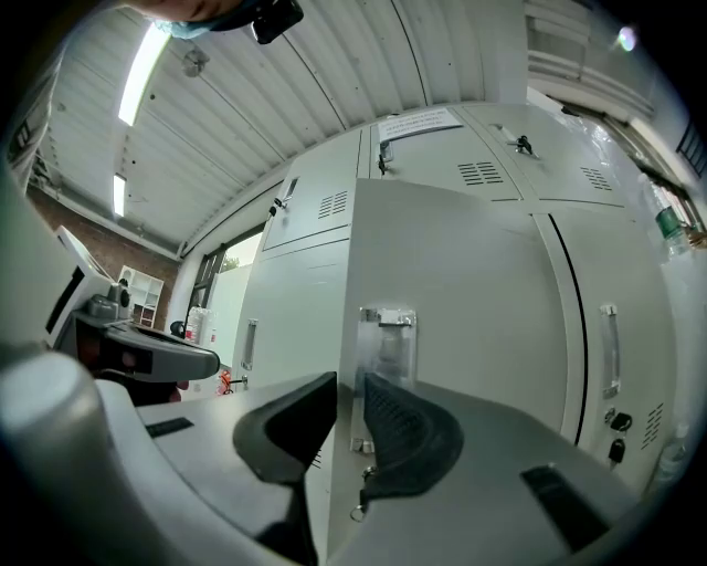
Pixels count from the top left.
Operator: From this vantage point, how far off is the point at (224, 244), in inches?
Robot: 92.3 inches
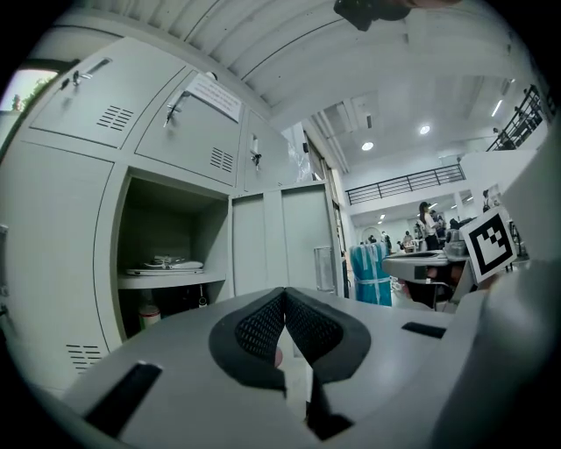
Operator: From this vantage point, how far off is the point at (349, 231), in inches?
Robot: 202.0 inches
